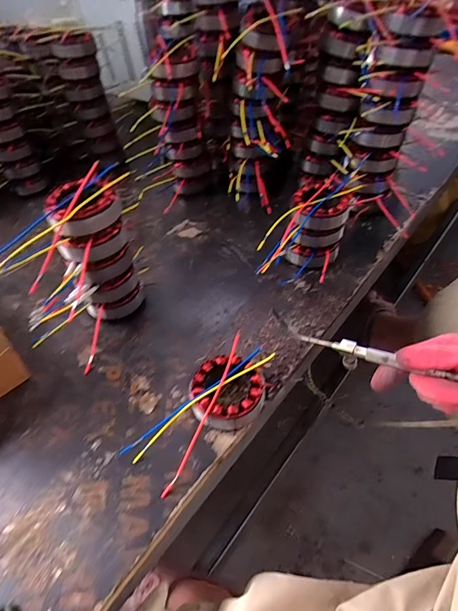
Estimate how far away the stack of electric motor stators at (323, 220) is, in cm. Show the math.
Edges: (321, 182), (296, 266)
Physical size ≈ 14.1 cm
Apparent size = √((321 - 296)² + (266 - 182)²) = 88 px
Focal length ≈ 380 px
Depth = focal length · physical size / apparent size = 380 · 14.1 / 88 = 60.9 cm
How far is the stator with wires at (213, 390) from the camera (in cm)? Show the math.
Edges: (240, 332), (120, 455)
Physical size ≈ 20.0 cm
Apparent size = √((240 - 120)² + (455 - 332)²) = 172 px
Depth = focal length · physical size / apparent size = 380 · 20.0 / 172 = 44.2 cm
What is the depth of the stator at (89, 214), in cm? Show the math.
Edges: (44, 209), (121, 209)
Physical size ≈ 9.7 cm
Apparent size = 121 - 44 = 77 px
Depth = focal length · physical size / apparent size = 380 · 9.7 / 77 = 47.9 cm
